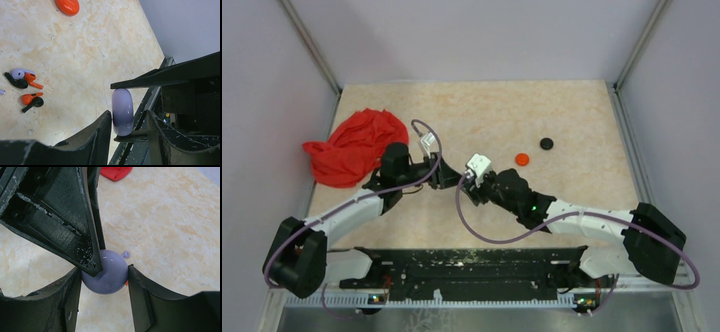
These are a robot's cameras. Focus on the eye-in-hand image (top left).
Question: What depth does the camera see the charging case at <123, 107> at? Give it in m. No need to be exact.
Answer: Maybe 0.14 m.

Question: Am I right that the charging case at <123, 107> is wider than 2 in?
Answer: no

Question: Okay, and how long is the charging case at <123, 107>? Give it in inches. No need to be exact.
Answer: Somewhere around 2 in.

